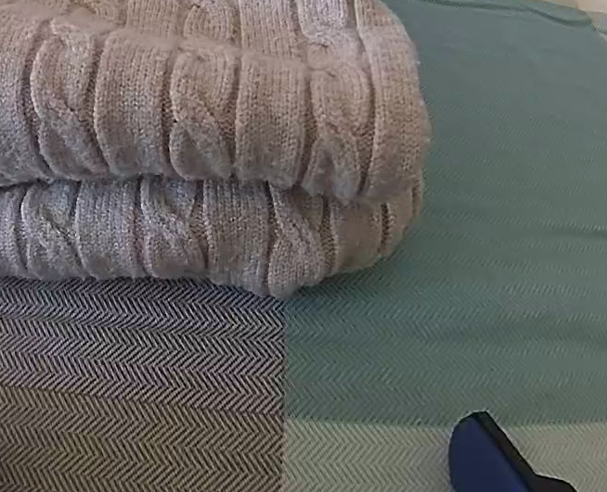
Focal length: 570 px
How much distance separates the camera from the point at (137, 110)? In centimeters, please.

9.9 cm.

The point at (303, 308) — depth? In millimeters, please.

I'd say 134 mm.

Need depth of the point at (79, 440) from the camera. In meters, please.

I'd estimate 0.106 m.

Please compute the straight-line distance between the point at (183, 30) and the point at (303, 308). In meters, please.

Looks like 0.068 m.

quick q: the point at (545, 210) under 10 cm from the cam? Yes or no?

No

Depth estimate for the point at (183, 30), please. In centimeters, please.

Maybe 10.9 cm.

